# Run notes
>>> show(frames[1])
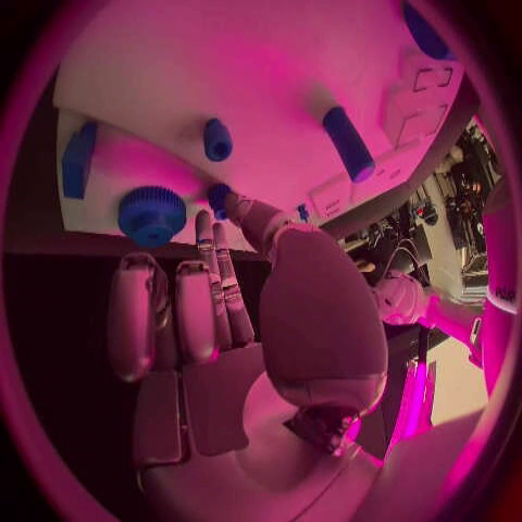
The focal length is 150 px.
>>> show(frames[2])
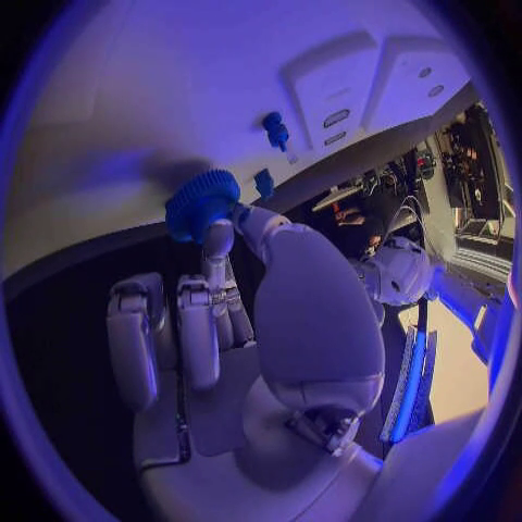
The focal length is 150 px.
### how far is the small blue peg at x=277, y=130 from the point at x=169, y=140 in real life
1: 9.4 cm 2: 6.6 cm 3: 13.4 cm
2

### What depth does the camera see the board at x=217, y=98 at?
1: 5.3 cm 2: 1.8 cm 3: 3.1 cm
1

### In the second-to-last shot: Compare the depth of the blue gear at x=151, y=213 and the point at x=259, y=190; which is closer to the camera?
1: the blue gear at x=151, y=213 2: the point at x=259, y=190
1

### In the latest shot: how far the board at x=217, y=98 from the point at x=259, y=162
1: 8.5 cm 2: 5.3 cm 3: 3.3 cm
1

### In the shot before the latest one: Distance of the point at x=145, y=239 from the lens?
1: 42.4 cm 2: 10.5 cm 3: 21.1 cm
2

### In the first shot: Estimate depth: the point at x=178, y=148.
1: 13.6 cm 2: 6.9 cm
2

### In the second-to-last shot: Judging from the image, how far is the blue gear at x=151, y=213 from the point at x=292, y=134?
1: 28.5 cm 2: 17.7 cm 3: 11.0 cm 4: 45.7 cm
3

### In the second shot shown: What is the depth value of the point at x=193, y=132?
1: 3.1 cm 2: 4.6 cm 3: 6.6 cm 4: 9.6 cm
3

